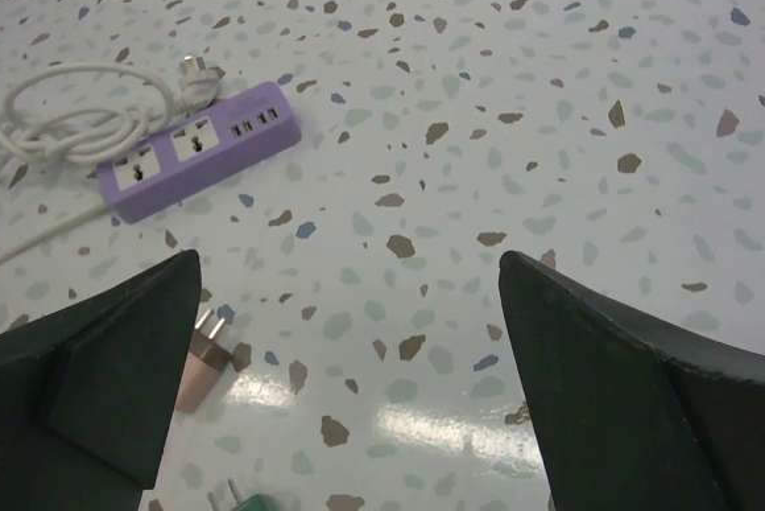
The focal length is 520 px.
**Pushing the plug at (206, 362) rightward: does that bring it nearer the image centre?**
Yes.

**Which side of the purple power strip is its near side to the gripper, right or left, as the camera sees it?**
Right.

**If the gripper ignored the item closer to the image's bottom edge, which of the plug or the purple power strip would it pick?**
The purple power strip.

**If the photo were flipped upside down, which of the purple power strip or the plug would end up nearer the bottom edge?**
The purple power strip.

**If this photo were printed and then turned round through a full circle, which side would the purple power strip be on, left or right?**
Left.

